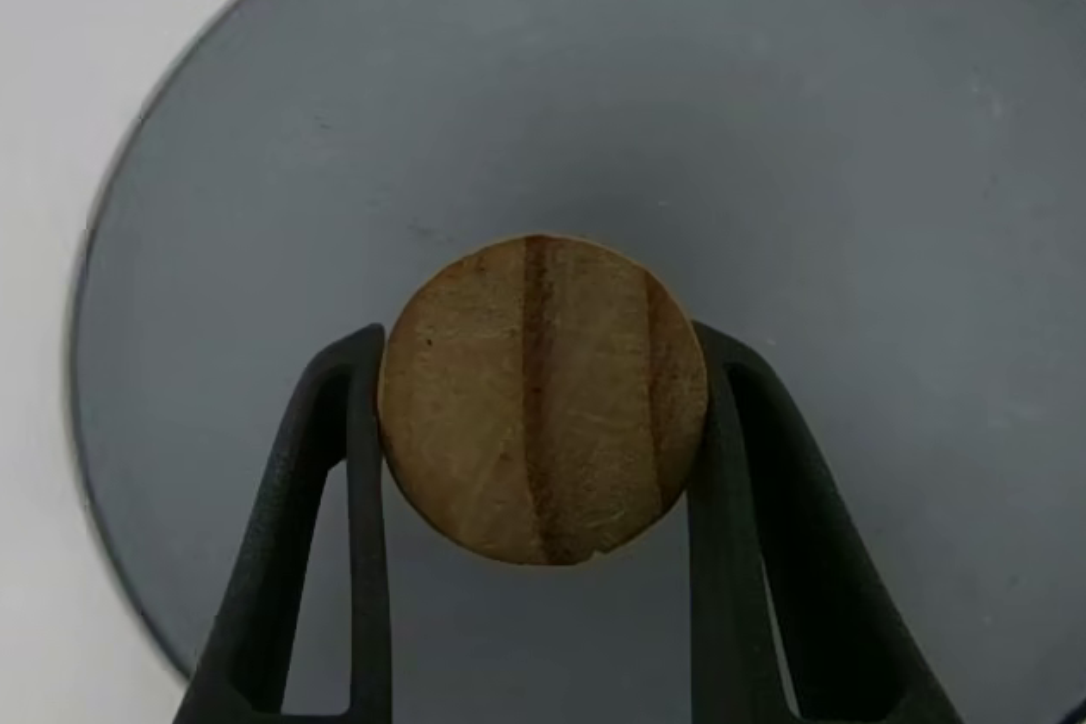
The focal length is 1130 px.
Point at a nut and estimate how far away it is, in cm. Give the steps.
Position in the image: (543, 400)
Opposite edges: (499, 561), (580, 238)
Apparent size = √((580 − 499)² + (561 − 238)²) = 333 px
Actual size ≈ 3.6 cm
Depth = focal length × actual size ÷ apparent size = 1130 × 3.6 ÷ 333 = 12.2 cm
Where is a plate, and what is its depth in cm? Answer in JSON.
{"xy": [954, 185], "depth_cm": 23.7}
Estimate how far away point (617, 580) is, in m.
0.220
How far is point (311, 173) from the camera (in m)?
0.271
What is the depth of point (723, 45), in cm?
26.3
